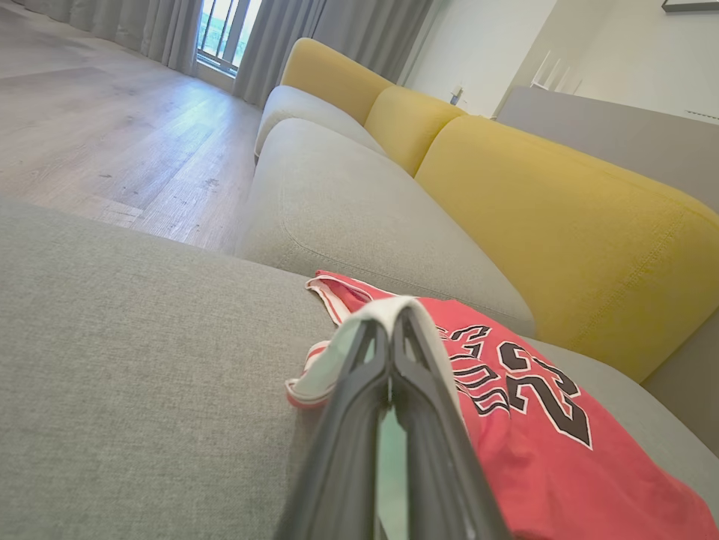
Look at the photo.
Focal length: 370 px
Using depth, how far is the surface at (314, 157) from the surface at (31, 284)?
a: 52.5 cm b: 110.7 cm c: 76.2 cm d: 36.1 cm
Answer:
c
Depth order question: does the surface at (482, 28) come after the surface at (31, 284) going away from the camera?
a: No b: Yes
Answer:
b
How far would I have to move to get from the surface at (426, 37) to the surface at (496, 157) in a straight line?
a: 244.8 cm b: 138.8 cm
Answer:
a
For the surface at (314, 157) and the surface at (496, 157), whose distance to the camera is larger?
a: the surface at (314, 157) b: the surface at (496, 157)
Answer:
b
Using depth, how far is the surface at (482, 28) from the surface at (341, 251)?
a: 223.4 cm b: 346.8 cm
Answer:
a
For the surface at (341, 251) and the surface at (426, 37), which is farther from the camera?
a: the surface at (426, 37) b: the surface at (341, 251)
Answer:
a
